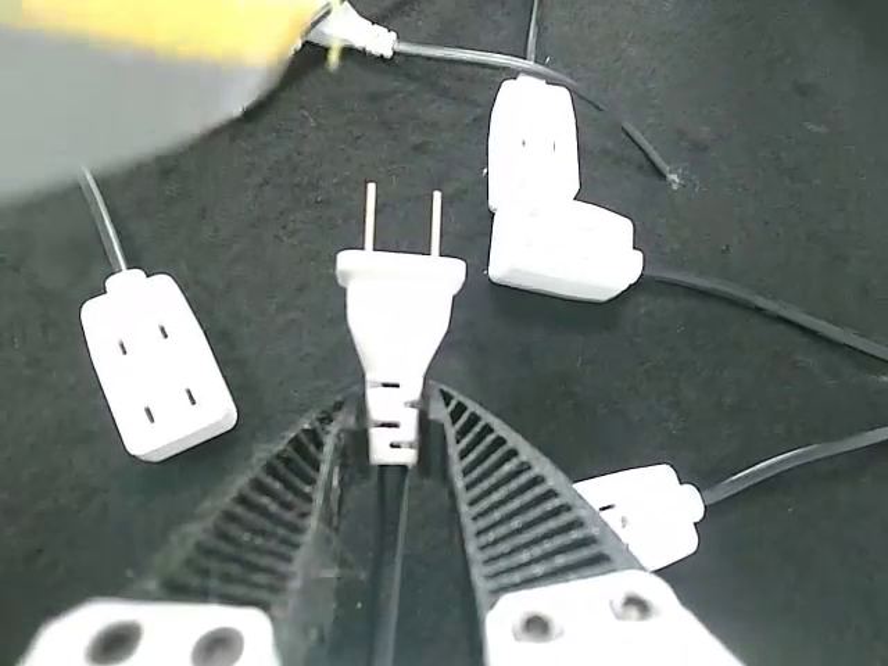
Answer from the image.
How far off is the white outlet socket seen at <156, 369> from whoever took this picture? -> The picture puts the white outlet socket seen at <156, 369> at a depth of 18.4cm.
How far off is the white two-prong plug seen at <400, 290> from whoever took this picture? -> The picture puts the white two-prong plug seen at <400, 290> at a depth of 12.9cm.
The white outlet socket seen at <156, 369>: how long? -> Measured end to end, the white outlet socket seen at <156, 369> is approximately 5.9cm.
